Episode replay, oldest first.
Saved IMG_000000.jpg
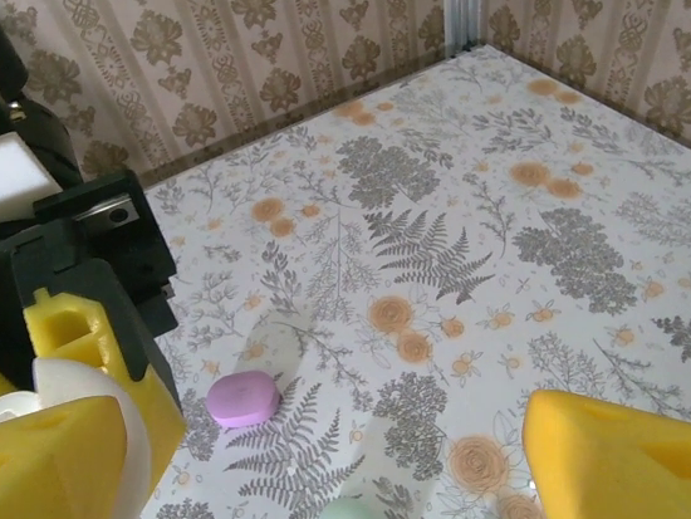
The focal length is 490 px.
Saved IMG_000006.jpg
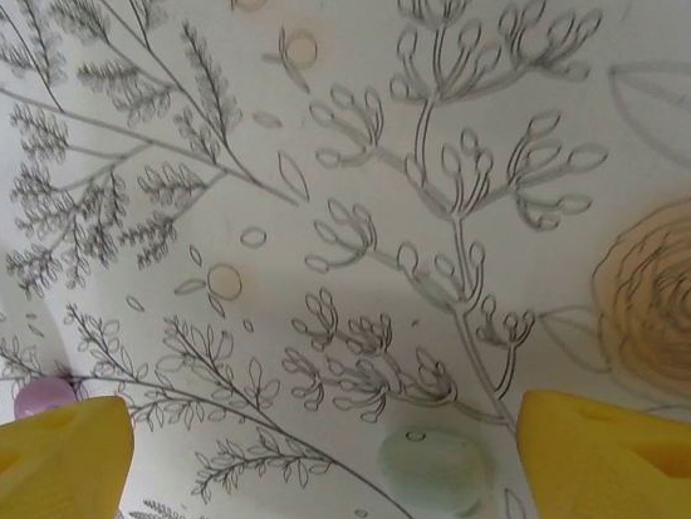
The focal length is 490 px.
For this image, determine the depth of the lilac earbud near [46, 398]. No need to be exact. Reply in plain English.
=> Along the camera's viewing axis, the lilac earbud near [46, 398] is 13 centimeters out.
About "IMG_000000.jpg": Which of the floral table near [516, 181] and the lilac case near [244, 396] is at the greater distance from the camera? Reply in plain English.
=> Out of the floral table near [516, 181] and the lilac case near [244, 396], the one further from the camera is the floral table.
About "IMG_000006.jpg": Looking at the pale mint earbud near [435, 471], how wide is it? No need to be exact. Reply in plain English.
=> The breadth of the pale mint earbud near [435, 471] is about 2 centimeters.
